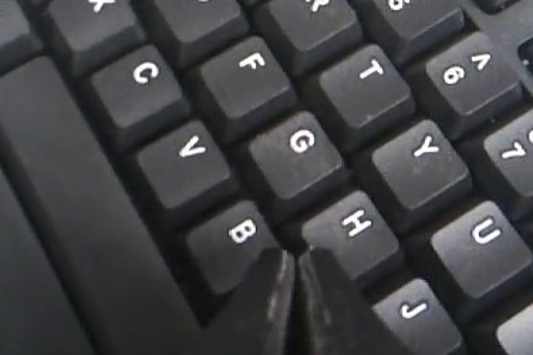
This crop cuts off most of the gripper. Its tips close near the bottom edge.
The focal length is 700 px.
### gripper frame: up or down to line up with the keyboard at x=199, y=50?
up

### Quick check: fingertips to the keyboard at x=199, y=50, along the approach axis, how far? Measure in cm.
3.7

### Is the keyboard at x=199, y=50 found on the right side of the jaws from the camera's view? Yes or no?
no

